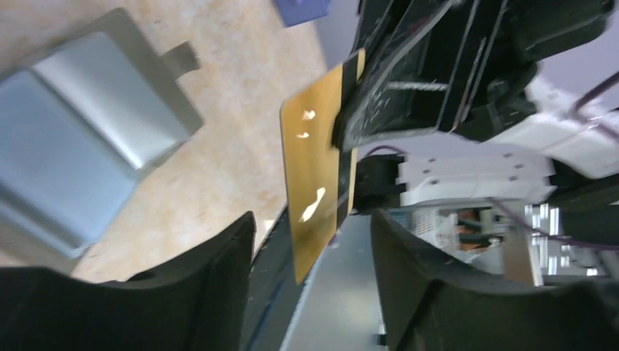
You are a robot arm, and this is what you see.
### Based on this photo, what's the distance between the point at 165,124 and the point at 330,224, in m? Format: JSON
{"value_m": 0.160}

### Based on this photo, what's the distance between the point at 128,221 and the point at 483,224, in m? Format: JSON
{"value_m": 1.130}

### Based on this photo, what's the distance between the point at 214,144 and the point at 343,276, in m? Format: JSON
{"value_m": 0.404}

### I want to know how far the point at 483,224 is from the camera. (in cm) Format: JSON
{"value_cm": 109.1}

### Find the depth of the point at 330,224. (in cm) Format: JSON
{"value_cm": 14.0}

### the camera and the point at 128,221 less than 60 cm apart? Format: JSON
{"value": true}

